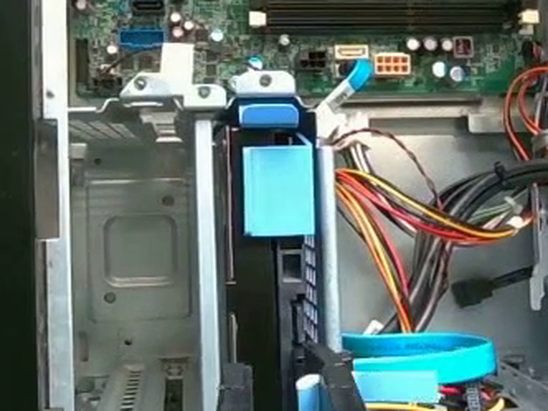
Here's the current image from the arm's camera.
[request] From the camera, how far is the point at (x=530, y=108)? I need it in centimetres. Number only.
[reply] 35.1
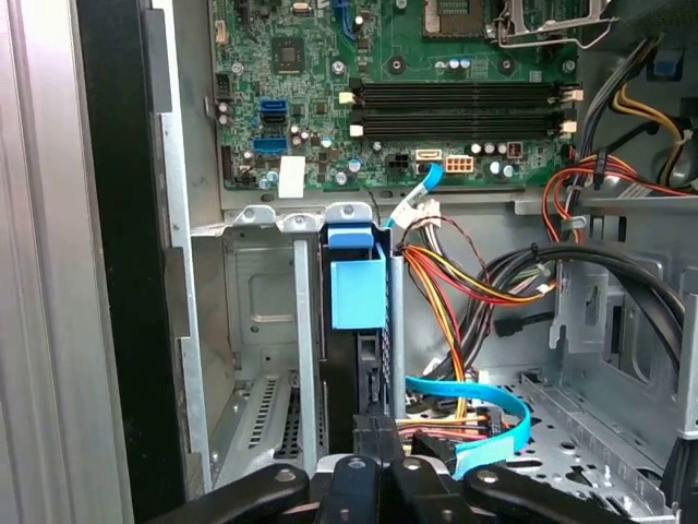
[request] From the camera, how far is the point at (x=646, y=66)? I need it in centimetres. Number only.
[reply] 30.6
